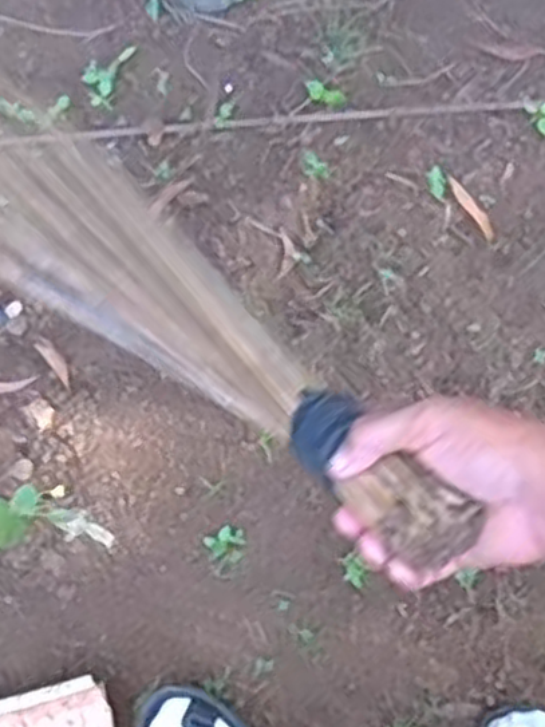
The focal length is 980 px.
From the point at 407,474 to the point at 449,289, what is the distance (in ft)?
2.868

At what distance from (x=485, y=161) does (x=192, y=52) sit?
0.448 meters

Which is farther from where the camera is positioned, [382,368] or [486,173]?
[486,173]

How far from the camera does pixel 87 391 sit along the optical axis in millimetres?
1170

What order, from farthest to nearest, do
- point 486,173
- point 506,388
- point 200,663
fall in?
point 486,173 → point 506,388 → point 200,663

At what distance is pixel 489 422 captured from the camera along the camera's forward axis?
1.422 feet

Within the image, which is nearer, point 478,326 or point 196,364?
point 196,364

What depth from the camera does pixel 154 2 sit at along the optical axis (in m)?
1.430

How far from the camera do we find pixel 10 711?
1.028m

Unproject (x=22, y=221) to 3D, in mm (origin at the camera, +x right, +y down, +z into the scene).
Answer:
(-191, -108, 737)

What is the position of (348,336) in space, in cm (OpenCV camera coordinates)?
(9.6, -3.3, 123.9)

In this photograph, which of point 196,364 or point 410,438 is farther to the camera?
point 196,364

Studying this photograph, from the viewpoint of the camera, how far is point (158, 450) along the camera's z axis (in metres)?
1.156

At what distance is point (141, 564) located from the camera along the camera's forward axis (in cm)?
113.0

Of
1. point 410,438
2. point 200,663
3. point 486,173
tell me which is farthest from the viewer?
point 486,173

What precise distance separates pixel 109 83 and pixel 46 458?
57.3cm

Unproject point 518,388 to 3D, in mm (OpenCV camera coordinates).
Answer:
(314, 33, 1262)

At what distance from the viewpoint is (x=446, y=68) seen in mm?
1424

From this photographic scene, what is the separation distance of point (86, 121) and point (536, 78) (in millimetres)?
643

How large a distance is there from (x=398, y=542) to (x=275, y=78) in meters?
1.075

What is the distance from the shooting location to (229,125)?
4.530 feet

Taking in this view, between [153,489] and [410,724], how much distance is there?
40.0cm

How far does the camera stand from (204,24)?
143.1 cm
